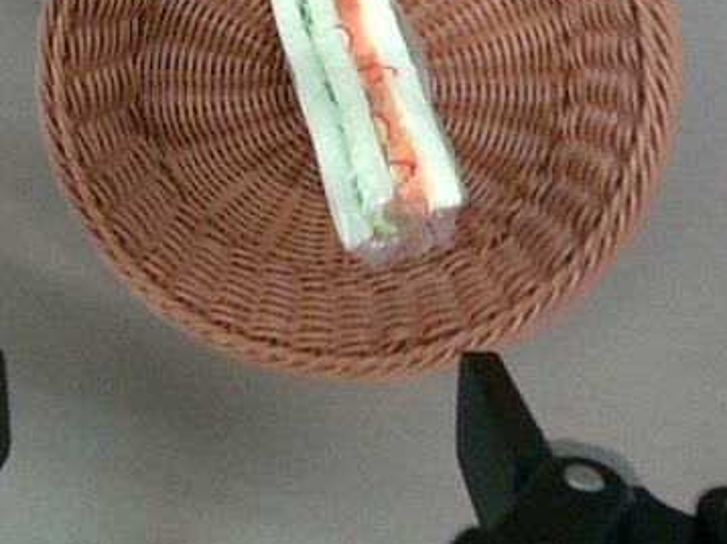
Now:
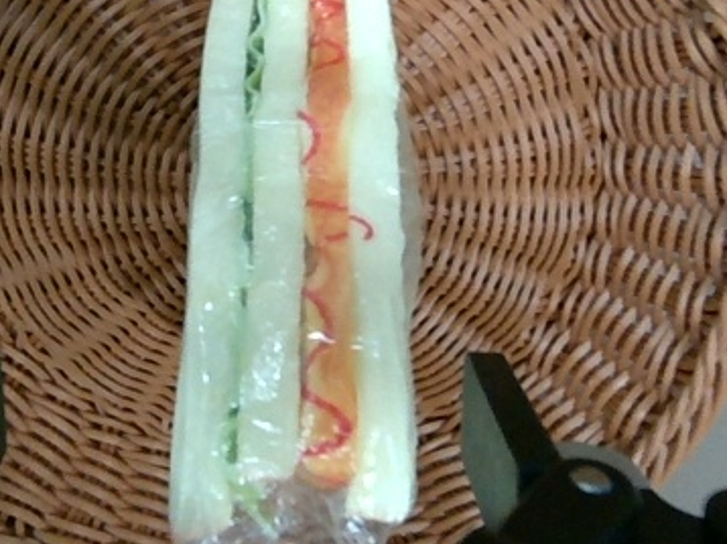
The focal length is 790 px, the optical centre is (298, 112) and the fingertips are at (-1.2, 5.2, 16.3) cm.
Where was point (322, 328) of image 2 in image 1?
[385, 126]
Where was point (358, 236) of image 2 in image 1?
[389, 75]
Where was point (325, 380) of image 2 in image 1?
[395, 150]
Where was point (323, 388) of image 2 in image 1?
[395, 154]
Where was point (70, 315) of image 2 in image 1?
[262, 213]
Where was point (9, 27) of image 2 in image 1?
[161, 52]
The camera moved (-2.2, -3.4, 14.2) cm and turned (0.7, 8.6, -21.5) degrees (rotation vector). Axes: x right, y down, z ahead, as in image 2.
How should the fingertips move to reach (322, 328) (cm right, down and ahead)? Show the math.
Same point in image 1: (385, 126)
Lens distortion: small
Corrected for the turn = (385, 126) rotated by (-0.7, -8.6, 21.5) degrees = (256, 144)
Parallax in y = 144 − 328 = -184 px
Pixels from centre = 144 − 112 = 32 px
Depth = (focal length × move down − pixels from centre × move ahead) / parallax = (790 × (-3.4) − 32 × 14.2) / (-184) = (-2686 − 454.4) / (-184) = -3140.4 / (-184) = 17.1 cm
Right of the camera = (x − centre x) × depth / focal length = (322 − 298) × 17.1 / 790 = 0.5 cm
Down from the camera = (y − centre y) × depth / focal length = (328 − 112) × 17.1 / 790 = 4.7 cm
Offset = (right, down, depth) − fingertips = (0.5, 4.7, 17.1) − (-1.2, 5.2, 16.3) = (1.7, -0.5, 0.8) cm
Between the fingers? maybe
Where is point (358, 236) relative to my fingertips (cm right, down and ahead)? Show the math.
Same point in image 1: (389, 75)
Lens distortion: small
Corrected for the turn = (389, 75) rotated by (-0.7, -8.6, 21.5) degrees = (278, 98)
Parallax in y = 98 − 236 = -138 px
Pixels from centre = 98 − 112 = -14 px
Depth = (focal length × move down − pixels from centre × move ahead) / parallax = (790 × (-3.4) − (-14) × 14.2) / (-138) = (-2686 − (-198.8)) / (-138) = -2487.2 / (-138) = 18.0 cm
Right of the camera = (x − centre x) × depth / focal length = (358 − 298) × 18.0 / 790 = 1.4 cm
Down from the camera = (y − centre y) × depth / focal length = (236 − 112) × 18.0 / 790 = 2.8 cm
Offset = (right, down, depth) − fingertips = (1.4, 2.8, 18.0) − (-1.2, 5.2, 16.3) = (2.6, -2.4, 1.7) cm
Between the fingers? no
